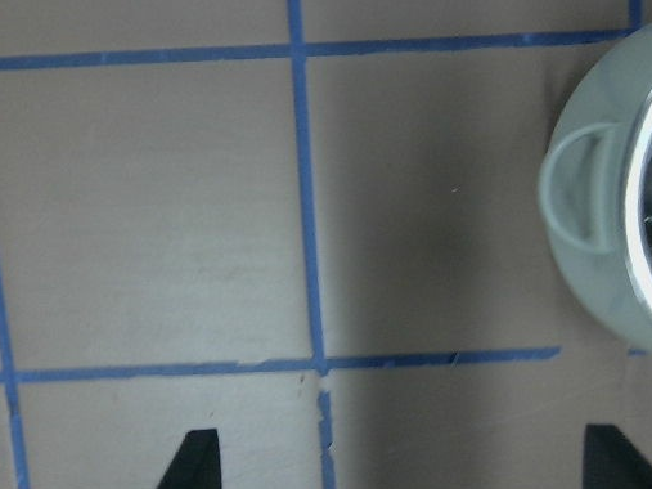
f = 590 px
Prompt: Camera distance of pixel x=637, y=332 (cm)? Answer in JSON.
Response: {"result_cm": 36.9}

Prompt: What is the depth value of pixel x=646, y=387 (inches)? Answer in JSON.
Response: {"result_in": 18.0}

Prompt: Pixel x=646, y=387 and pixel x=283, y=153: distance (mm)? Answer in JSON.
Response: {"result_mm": 335}

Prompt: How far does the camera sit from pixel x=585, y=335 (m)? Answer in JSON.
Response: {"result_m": 0.454}

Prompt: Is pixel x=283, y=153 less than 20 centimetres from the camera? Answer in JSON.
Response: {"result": false}

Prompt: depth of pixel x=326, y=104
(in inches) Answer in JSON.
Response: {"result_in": 17.0}

